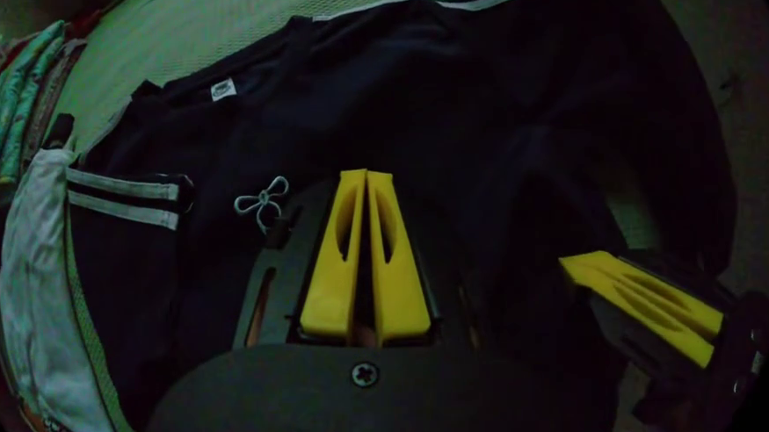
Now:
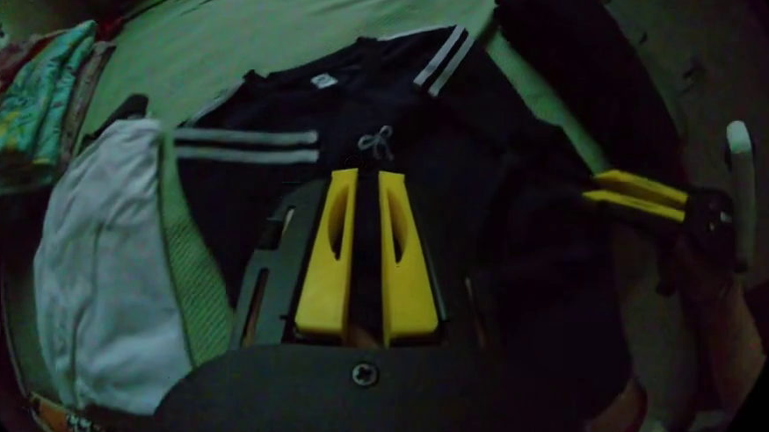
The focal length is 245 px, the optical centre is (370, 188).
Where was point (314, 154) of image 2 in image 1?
[175, 218]
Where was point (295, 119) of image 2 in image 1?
[173, 156]
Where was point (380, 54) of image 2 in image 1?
[309, 41]
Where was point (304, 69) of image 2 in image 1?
[205, 75]
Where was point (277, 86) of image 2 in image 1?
[166, 104]
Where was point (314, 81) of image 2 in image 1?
[210, 92]
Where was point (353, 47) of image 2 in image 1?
[278, 35]
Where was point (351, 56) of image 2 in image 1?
[270, 49]
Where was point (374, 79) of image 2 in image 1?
[289, 83]
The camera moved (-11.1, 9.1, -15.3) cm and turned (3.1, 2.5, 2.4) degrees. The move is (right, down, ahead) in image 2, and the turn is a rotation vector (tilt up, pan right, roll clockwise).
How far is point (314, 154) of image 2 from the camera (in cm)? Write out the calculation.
In image 1: (175, 218)
Lens distortion: too large to triangulate
Estimated depth ≈ 32.7 cm
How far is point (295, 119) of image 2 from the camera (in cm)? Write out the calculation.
In image 1: (173, 156)
Lens distortion: too large to triangulate
Estimated depth ≈ 36.1 cm
